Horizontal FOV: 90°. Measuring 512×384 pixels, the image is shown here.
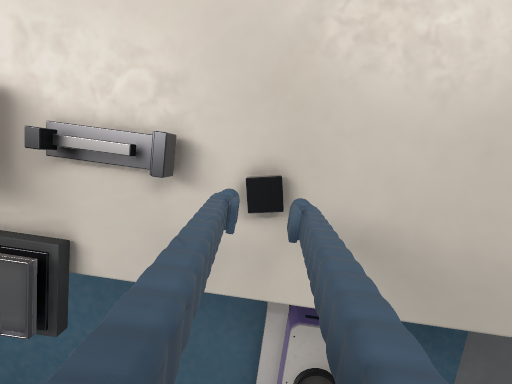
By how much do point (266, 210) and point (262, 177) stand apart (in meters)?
0.06

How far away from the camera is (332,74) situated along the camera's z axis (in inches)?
16.34

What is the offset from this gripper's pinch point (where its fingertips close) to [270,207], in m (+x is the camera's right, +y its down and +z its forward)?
(0.015, -0.001, 0.117)

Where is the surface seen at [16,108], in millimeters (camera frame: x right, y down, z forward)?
(-418, -146, 443)

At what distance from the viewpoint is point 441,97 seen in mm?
413

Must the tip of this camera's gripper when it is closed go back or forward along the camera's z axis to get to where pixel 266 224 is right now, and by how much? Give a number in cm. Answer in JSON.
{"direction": "forward", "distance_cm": 15.2}

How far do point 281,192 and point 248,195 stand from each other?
2.14 inches

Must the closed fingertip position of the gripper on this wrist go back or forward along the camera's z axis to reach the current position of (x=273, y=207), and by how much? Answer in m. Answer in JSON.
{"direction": "forward", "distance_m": 0.117}

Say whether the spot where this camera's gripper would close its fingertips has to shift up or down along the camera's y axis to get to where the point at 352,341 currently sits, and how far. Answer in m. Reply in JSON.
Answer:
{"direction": "down", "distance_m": 0.023}

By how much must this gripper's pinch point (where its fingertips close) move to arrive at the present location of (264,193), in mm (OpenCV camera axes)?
(5, -24, 114)

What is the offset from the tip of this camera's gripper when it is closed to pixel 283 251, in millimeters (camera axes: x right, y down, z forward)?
(41, 81, 158)

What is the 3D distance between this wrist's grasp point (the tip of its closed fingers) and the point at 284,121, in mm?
197

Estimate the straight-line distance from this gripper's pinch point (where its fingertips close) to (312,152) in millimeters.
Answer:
184

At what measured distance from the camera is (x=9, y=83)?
43.8cm

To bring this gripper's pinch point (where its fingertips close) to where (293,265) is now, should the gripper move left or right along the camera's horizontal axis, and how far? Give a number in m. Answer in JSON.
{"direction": "right", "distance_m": 0.059}

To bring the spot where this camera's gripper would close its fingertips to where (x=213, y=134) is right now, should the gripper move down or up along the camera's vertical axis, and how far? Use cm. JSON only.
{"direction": "up", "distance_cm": 12.5}

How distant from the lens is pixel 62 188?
0.46 meters

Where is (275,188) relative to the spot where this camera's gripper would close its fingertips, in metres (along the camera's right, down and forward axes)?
(0.023, -0.032, 0.113)

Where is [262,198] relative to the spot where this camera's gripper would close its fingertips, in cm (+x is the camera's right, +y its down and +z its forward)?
(0.2, -1.6, 11.6)

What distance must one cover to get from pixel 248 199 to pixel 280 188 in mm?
56
